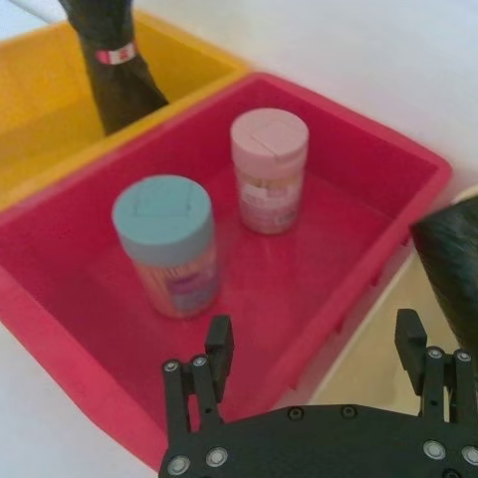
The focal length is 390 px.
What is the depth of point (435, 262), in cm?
18.3
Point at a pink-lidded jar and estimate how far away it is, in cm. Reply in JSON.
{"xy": [269, 136], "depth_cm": 24.5}
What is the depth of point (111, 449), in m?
0.209
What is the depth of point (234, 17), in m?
0.314
